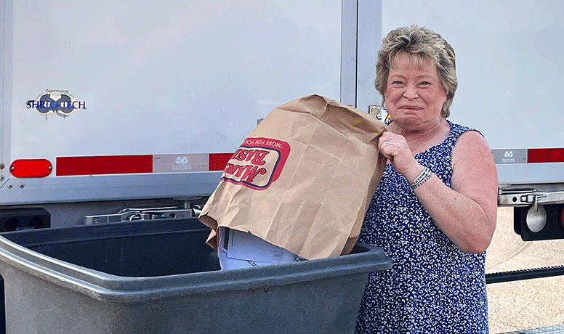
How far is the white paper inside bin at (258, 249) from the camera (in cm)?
159.2
